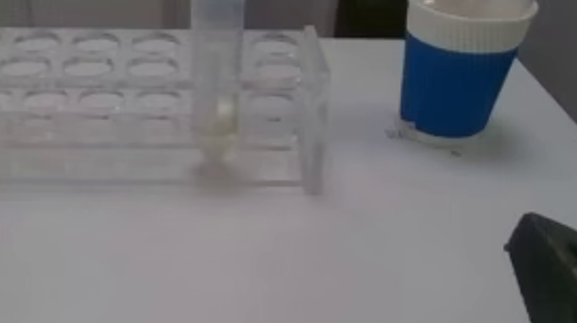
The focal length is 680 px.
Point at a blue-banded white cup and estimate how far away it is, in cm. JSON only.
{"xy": [462, 45], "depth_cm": 40.7}
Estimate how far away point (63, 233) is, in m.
0.378
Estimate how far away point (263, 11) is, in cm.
125.5
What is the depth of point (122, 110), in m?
0.389
